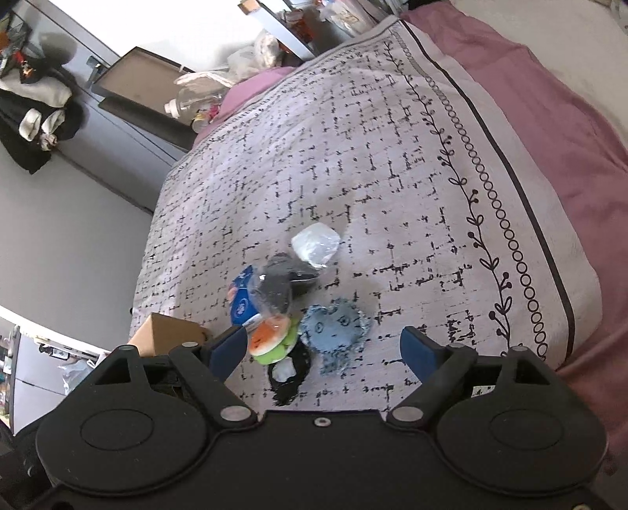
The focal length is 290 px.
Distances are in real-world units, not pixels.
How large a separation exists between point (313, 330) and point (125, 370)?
0.19m

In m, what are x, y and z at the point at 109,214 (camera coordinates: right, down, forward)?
(-1.228, -0.253, 1.350)

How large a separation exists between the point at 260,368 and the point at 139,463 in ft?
0.92

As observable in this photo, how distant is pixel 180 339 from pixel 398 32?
24.32 inches

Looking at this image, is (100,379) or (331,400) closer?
(100,379)

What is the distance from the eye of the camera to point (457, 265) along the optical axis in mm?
230

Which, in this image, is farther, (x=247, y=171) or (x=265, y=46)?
(x=265, y=46)

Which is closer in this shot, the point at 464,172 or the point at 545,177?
the point at 545,177

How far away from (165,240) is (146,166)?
104.9cm

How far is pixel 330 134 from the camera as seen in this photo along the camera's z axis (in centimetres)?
38.5

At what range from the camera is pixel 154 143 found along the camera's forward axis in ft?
3.93

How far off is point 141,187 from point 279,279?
158.6 centimetres

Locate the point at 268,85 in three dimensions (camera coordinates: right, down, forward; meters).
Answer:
(-0.141, -0.447, 0.653)

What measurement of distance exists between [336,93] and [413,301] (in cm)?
35.8

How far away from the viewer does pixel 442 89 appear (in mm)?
315

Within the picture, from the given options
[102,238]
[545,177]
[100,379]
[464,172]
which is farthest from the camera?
[102,238]

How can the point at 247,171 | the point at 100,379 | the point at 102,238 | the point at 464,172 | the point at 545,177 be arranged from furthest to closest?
the point at 102,238, the point at 247,171, the point at 464,172, the point at 545,177, the point at 100,379

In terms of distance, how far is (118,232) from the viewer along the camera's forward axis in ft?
4.54

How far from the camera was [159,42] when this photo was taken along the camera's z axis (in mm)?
770

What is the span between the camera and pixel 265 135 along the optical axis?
19.85 inches

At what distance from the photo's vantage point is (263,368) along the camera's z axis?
0.972 feet

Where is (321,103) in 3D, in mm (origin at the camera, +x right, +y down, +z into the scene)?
(-3, -253, 432)

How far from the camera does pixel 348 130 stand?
0.37 meters
